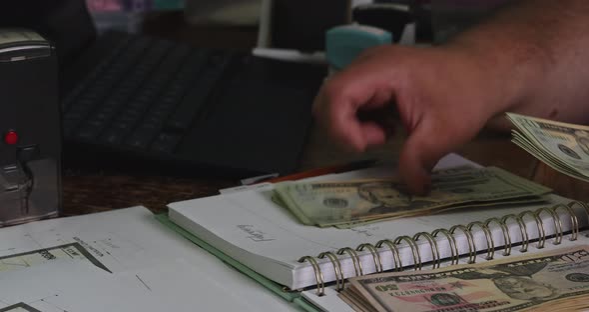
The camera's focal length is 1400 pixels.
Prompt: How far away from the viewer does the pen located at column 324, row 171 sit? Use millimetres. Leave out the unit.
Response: 986

